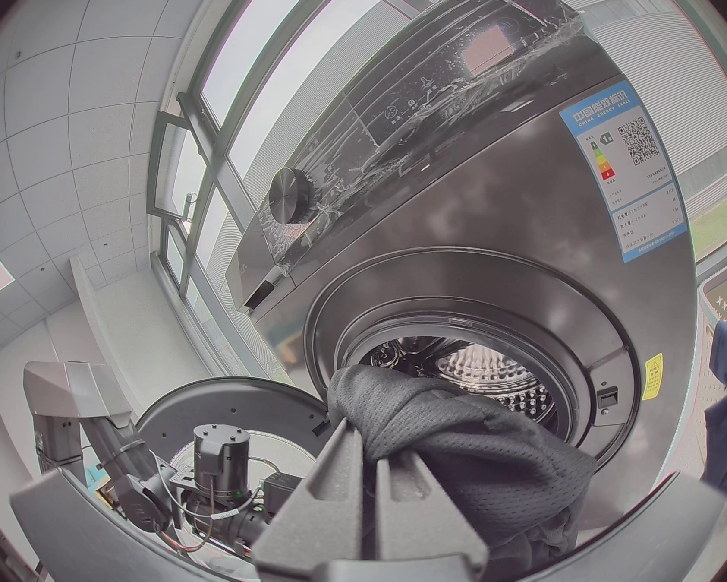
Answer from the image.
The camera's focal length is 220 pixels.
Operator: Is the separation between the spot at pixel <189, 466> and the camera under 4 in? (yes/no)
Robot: no
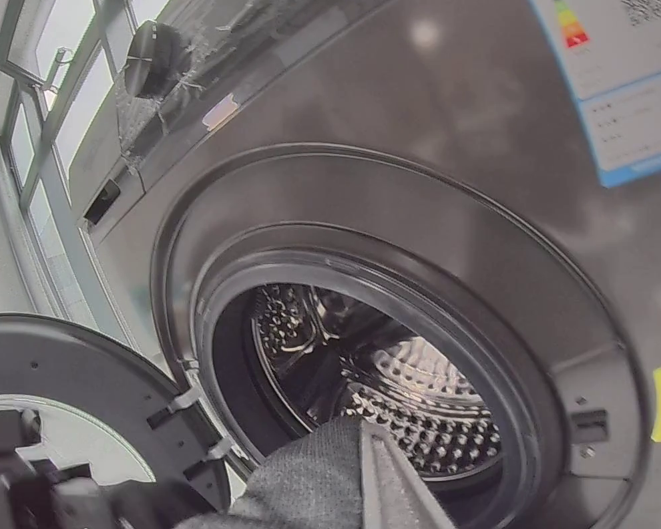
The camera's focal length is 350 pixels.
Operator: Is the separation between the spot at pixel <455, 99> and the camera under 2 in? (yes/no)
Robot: no
